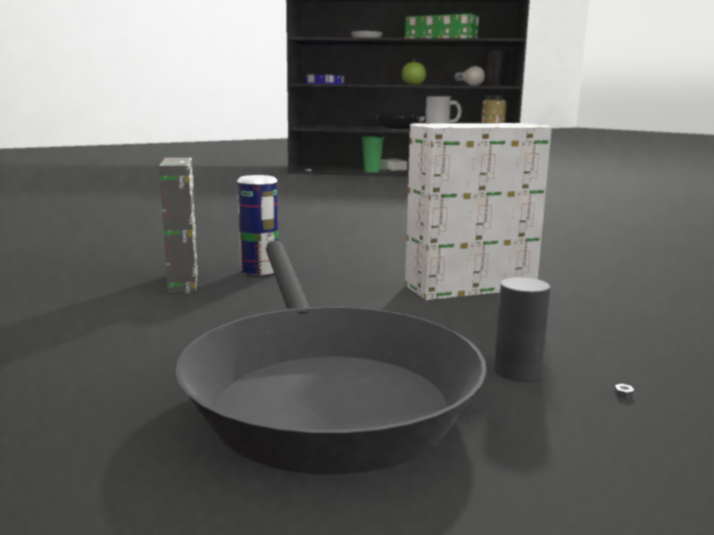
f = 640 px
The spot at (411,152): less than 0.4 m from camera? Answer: No.
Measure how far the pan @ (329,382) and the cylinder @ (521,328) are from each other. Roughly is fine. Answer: 0.17 m.
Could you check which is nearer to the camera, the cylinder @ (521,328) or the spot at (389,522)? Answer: The spot at (389,522).
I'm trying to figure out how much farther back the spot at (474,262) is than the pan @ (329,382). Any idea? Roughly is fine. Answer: 0.25 m.
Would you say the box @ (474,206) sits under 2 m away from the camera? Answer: Yes.
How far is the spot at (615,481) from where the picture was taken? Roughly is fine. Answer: 0.42 m.
